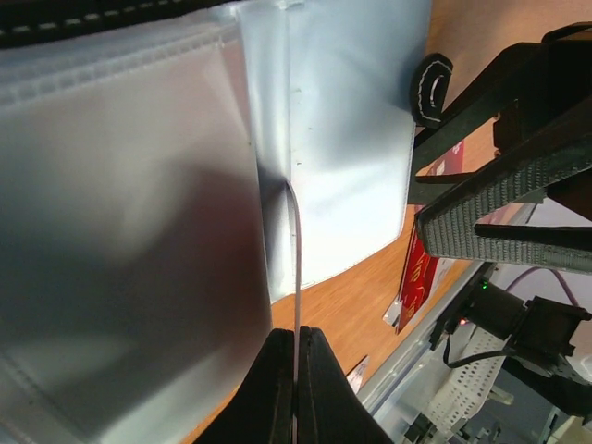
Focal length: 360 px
**Question:** Say the depth of pixel (356, 95). Measure in inches.
**Answer:** 4.1

**Question:** What's the distance between pixel (102, 130) and pixel (267, 325)? Measure in inches.
**Answer:** 3.2

**Question:** I'm trying to figure out if pixel (102, 130) or pixel (267, 325) is closer to the camera. Which?
**Answer:** pixel (102, 130)

**Question:** Compute the depth of pixel (183, 380) in camera coordinates. Measure in inches.
**Answer:** 4.1

**Question:** Depth of pixel (226, 141) from the viewer? Measure in inches.
**Answer:** 3.3

**Question:** At what distance from the camera does pixel (495, 159) appear? Measure in inches.
**Answer:** 4.1

